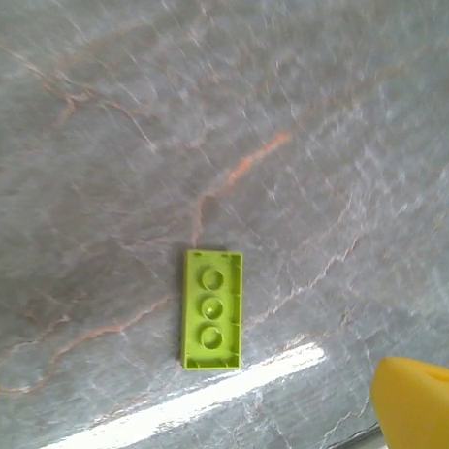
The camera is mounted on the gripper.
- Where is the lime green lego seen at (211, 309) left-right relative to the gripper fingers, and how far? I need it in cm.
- 1.6 centimeters right
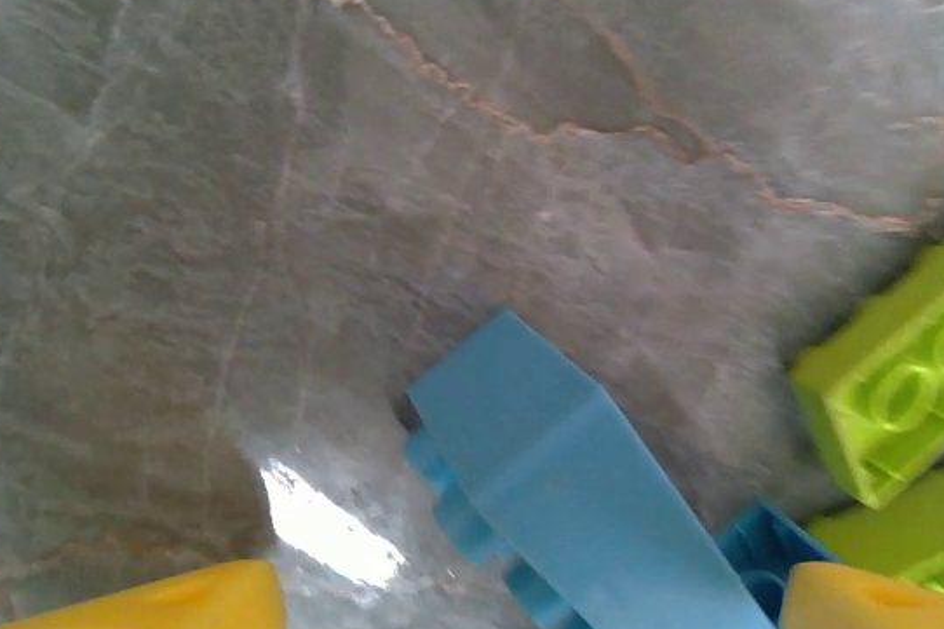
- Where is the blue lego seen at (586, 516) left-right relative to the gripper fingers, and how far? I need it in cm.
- 0.6 centimeters right
